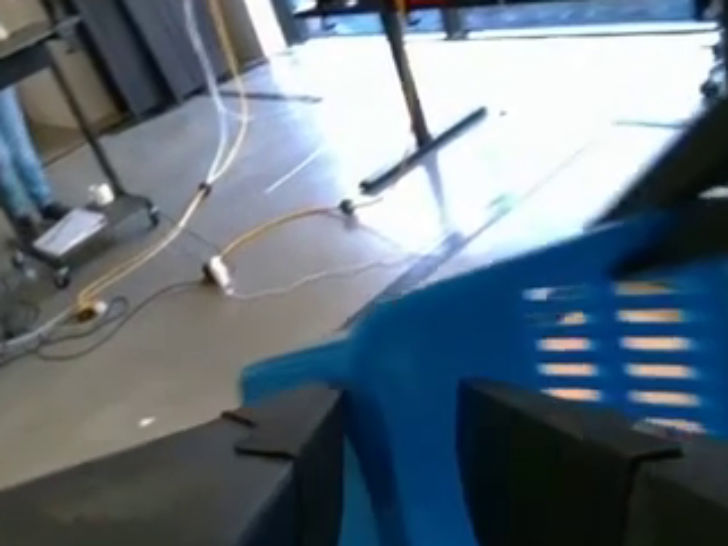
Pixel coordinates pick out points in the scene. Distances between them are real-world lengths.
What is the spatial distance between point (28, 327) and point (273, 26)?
9.820 ft

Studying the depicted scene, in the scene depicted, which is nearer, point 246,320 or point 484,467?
point 484,467

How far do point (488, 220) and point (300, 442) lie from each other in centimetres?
294.8

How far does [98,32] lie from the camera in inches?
196.17

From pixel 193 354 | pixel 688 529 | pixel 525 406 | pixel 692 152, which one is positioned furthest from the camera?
pixel 193 354

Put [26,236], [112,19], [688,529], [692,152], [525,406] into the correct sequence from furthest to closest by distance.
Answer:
1. [112,19]
2. [26,236]
3. [692,152]
4. [525,406]
5. [688,529]

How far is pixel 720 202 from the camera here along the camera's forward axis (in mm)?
155

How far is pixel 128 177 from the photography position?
4.915 metres

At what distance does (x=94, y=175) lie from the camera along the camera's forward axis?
4894mm

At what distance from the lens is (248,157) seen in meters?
4.484

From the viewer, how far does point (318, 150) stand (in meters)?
4.210

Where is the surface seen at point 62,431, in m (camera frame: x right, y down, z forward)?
(-1.120, 0.589, 2.657)

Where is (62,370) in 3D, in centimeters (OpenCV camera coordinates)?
(-128.9, 41.6, 306.8)

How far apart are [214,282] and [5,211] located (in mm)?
1775

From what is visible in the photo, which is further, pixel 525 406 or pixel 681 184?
pixel 681 184

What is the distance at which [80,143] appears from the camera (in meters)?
5.338

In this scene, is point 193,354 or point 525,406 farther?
point 193,354

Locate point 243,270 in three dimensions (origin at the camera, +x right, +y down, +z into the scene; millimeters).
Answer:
(-551, -8, 3338)

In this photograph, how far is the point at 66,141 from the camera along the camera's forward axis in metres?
5.314

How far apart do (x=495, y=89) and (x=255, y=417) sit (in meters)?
4.235

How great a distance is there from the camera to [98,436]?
2.571 metres

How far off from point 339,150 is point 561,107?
1.199m

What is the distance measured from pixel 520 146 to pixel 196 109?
2.949 metres
